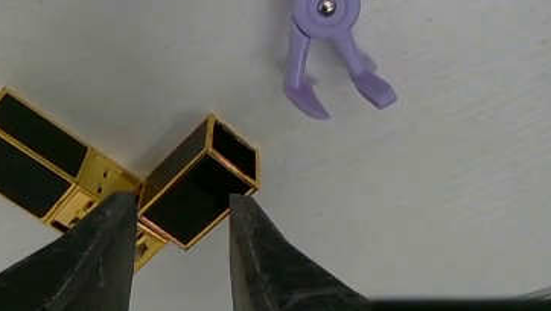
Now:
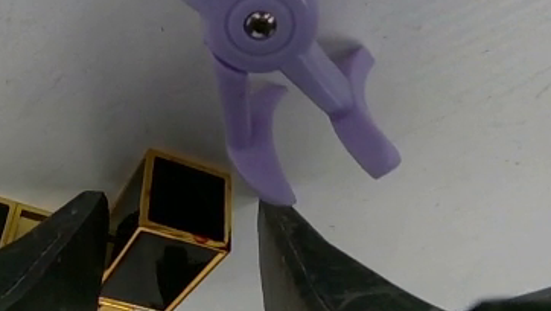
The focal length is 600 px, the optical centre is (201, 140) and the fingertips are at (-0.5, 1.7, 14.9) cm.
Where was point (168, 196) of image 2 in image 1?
[221, 142]
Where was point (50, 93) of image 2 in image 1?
[159, 54]
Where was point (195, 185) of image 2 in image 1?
[236, 145]
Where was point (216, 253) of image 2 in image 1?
[248, 188]
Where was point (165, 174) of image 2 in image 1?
[219, 130]
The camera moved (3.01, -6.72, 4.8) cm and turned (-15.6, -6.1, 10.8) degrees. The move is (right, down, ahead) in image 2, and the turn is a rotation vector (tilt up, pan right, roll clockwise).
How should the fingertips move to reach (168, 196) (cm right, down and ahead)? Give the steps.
Same point in image 1: (221, 142)
Lens distortion: small
Corrected for the turn = (221, 142) rotated by (15.6, 6.1, -10.8) degrees = (272, -36)
Shift in y = -36 − 196 = -232 px
Pixels from centre = -36 − 140 = -176 px
Depth = (focal length × move down − pixels from centre × move ahead) ÷ shift = (600 × (-6.72) − (-176) × 4.8) ÷ (-232) = (-4032 − (-844.8)) ÷ (-232) = -3187.2 ÷ (-232) = 13.7 cm
Right of the camera = (x − centre x) × depth ÷ focal length = (168 − 201) × 13.7 ÷ 600 = -0.8 cm
Down from the camera = (y − centre y) × depth ÷ focal length = (196 − 140) × 13.7 ÷ 600 = 1.3 cm
Offset = (right, down, depth) − fingertips = (-0.8, 1.3, 13.7) − (-0.5, 1.7, 14.9) = (-0.3, -0.4, -1.2) cm
Between the fingers? maybe
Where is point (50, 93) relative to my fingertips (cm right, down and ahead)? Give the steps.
Same point in image 1: (159, 54)
Lens distortion: small
Corrected for the turn = (159, 54) rotated by (15.6, 6.1, -10.8) degrees = (189, -118)
Shift in y = -118 − 93 = -211 px
Pixels from centre = -118 − 140 = -258 px
Depth = (focal length × move down − pixels from centre × move ahead) ÷ shift = (600 × (-6.72) − (-258) × 4.8) ÷ (-211) = (-4032 − (-1238.4)) ÷ (-211) = -2793.6 ÷ (-211) = 13.2 cm
Right of the camera = (x − centre x) × depth ÷ focal length = (50 − 201) × 13.2 ÷ 600 = -3.3 cm
Down from the camera = (y − centre y) × depth ÷ focal length = (93 − 140) × 13.2 ÷ 600 = -1.0 cm
Offset = (right, down, depth) − fingertips = (-3.3, -1.0, 13.2) − (-0.5, 1.7, 14.9) = (-2.8, -2.7, -1.7) cm
Between the fingers? no
